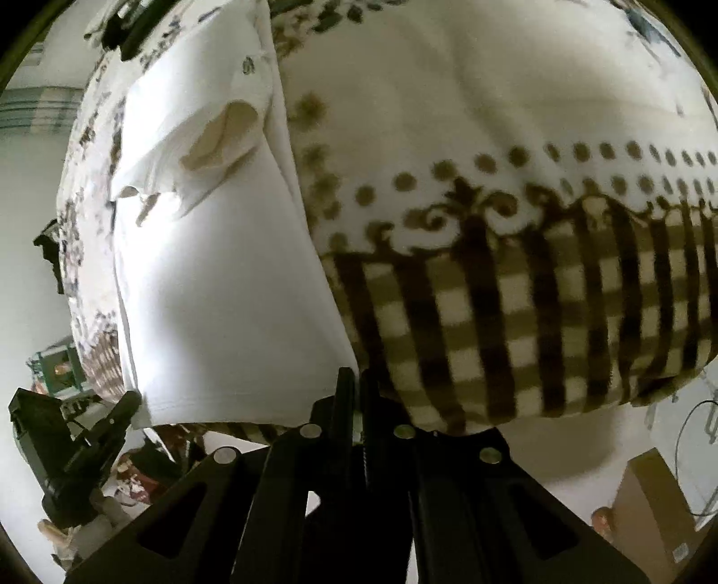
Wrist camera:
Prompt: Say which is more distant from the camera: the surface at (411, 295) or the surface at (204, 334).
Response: The surface at (204, 334).

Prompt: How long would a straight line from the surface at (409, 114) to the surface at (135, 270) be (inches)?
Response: 9.7 inches.

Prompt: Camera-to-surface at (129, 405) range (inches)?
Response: 6.9 inches.

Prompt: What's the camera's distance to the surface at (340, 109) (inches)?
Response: 4.3 inches.

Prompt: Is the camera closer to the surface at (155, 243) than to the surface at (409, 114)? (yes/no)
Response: No.

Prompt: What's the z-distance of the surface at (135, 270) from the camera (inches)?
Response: 7.4 inches.

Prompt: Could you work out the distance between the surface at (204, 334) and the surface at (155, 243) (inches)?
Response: 3.5 inches.

